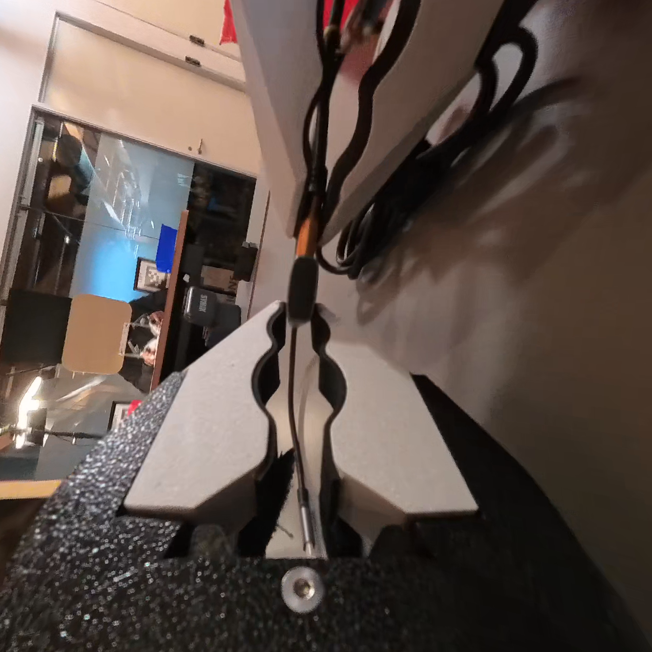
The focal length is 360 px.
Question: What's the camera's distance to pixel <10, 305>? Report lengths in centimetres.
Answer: 127.1 centimetres

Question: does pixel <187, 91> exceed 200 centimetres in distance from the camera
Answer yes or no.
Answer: yes

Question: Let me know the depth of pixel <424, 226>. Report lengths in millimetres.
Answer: 168 millimetres

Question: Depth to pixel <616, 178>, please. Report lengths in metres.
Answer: 0.097 metres

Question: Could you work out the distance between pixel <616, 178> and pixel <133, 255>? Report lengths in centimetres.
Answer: 413.1 centimetres

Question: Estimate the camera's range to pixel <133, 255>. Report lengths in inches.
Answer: 141.6 inches

